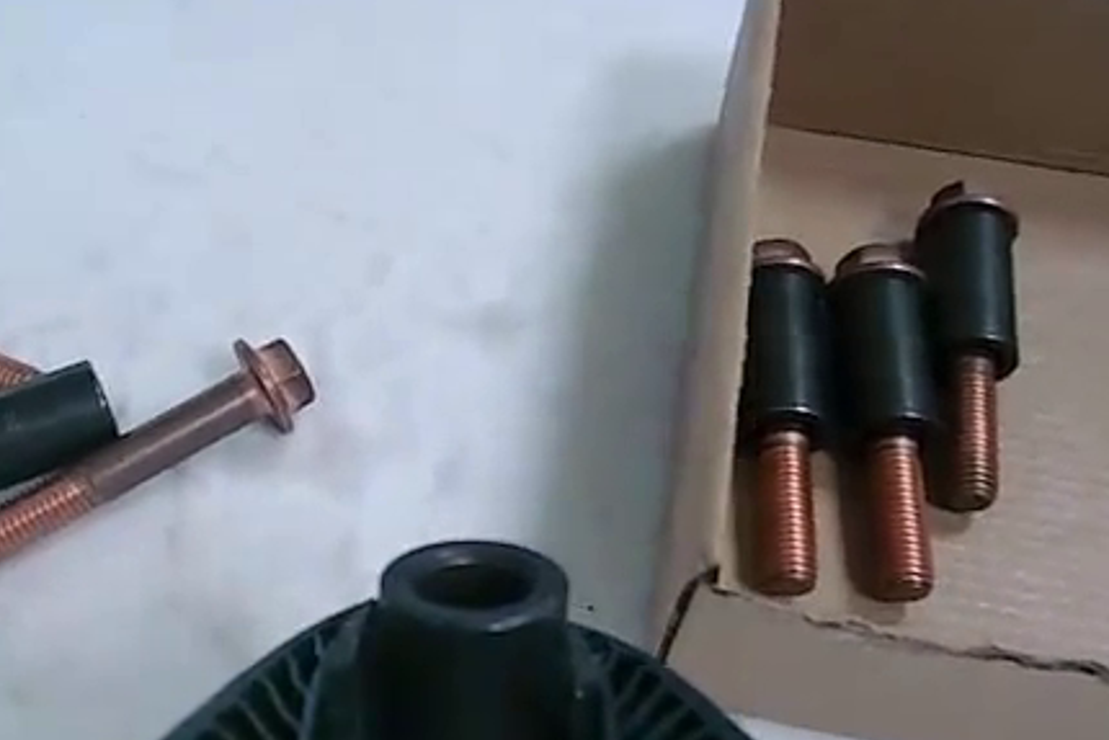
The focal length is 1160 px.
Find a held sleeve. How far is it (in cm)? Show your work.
Position in the image: (478, 730)
Edge pixels: (364, 739), (580, 726)
Size in pixels = √((580 − 364)² + (739 − 726)²) = 216 px
Physical size ≈ 2.3 cm
Distance from the camera = focal length × physical size ÷ size in pixels = 1160 × 2.3 ÷ 216 = 12.4 cm
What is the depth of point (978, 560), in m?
0.221
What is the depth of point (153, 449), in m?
0.216
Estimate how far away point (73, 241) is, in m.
0.260
